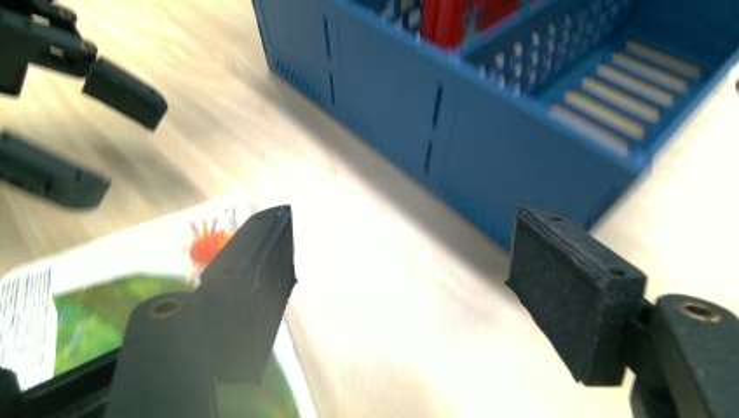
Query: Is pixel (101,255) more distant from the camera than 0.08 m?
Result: yes
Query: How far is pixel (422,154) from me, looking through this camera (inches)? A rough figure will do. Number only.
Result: 8
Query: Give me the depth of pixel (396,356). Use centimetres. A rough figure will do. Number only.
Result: 18
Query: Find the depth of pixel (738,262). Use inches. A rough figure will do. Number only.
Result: 8
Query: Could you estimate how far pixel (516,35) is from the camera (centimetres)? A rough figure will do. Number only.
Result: 19
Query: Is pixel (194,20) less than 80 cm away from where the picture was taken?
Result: yes
